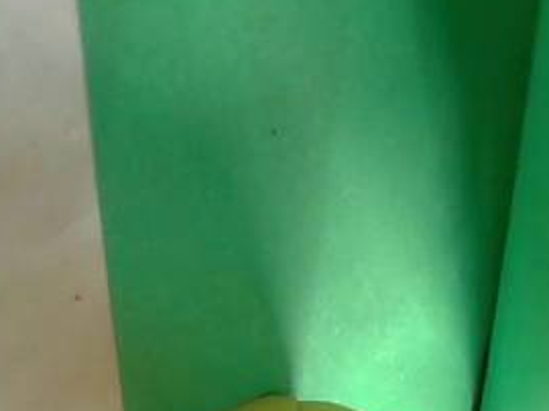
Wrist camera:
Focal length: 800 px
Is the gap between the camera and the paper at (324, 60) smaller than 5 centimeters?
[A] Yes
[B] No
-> B
